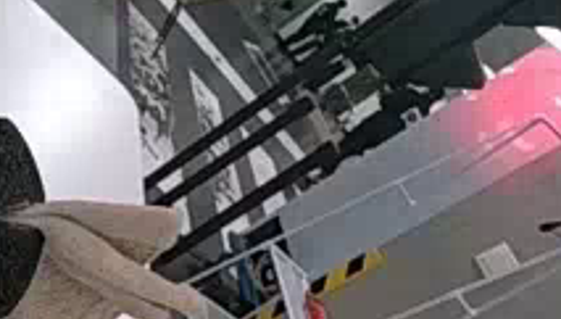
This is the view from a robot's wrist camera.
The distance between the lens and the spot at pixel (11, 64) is 616 mm.
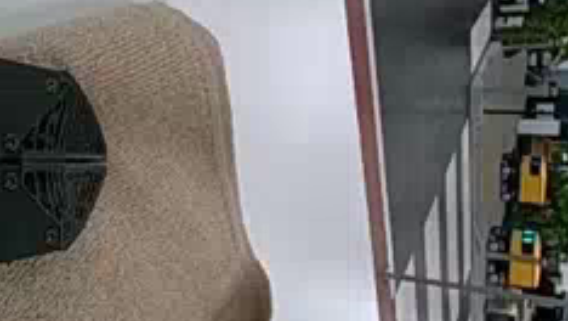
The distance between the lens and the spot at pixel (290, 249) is 389 mm.
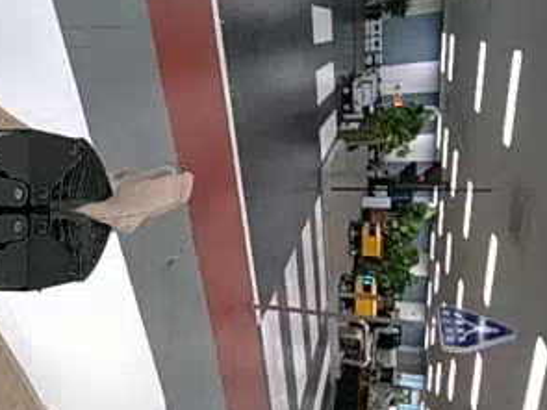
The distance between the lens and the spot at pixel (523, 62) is 5383 mm.
